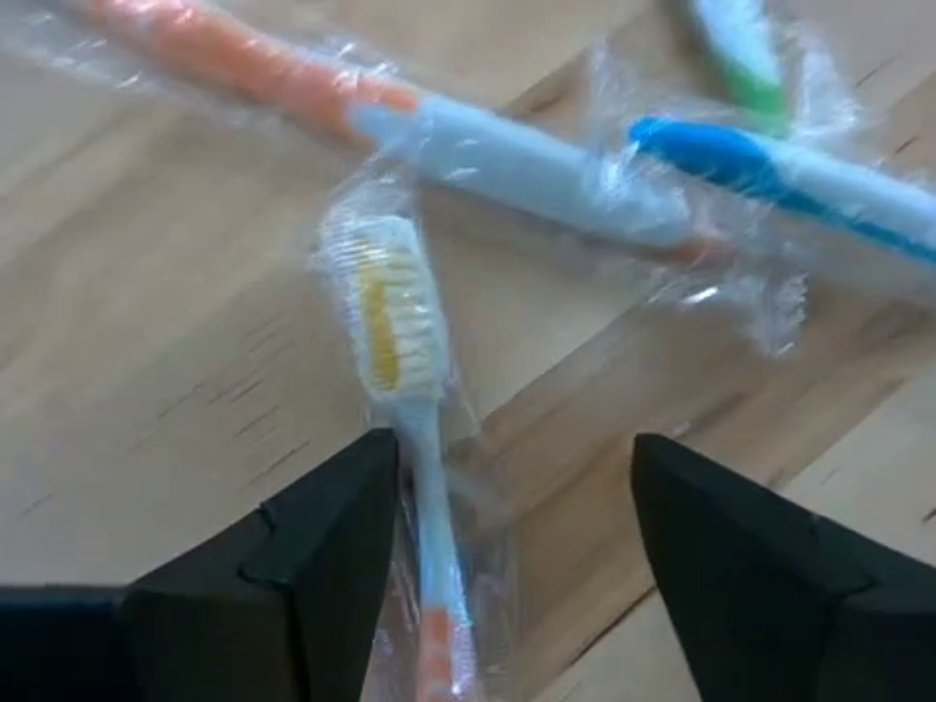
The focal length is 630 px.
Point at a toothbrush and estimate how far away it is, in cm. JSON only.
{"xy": [782, 174], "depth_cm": 11.0}
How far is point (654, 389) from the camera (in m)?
0.114
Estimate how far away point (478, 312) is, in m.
0.112
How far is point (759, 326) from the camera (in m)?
0.117
